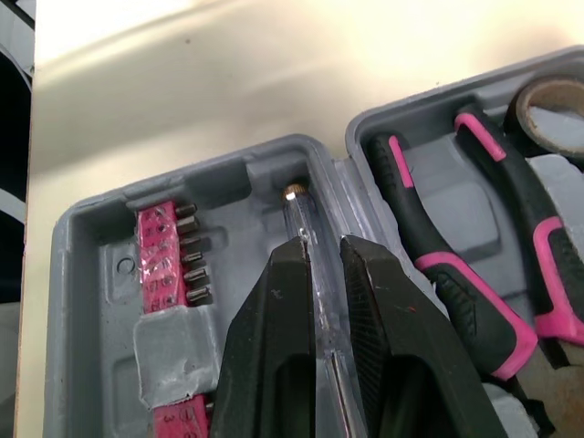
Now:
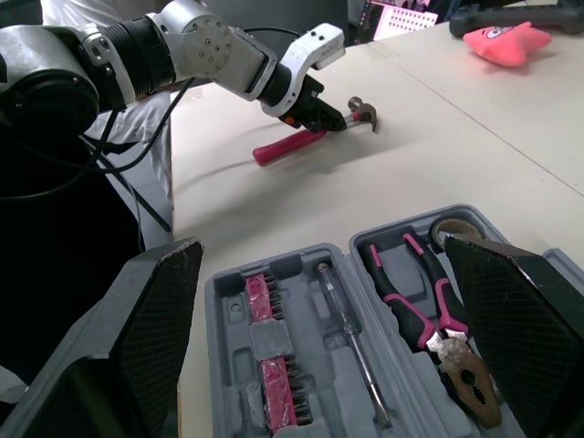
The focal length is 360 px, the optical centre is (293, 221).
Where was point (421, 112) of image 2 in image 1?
out of view
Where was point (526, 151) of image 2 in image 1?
out of view
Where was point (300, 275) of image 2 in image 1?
[249, 198]
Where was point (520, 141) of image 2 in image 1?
out of view
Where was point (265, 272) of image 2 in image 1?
[177, 198]
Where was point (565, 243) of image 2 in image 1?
out of view
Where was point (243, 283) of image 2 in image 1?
[133, 220]
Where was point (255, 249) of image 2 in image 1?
[167, 146]
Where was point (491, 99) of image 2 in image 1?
out of view
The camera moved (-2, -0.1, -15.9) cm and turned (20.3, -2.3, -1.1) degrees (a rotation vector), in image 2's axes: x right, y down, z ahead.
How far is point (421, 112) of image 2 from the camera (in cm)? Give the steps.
Same point in image 1: out of view, so can't triangulate
Depth by eye ≈ 47.2 cm
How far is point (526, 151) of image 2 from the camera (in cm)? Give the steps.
Same point in image 1: out of view, so can't triangulate
Depth by eye ≈ 38.3 cm
